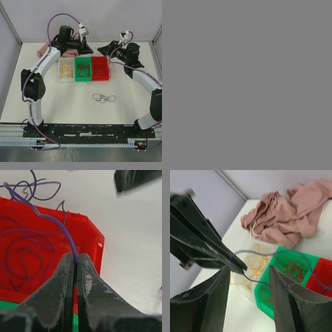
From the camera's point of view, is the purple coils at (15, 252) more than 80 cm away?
no

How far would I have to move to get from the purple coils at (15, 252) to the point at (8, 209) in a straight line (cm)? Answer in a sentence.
It comes to 7.2 cm.

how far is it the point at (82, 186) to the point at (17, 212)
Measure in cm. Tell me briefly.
approx 14.9 cm

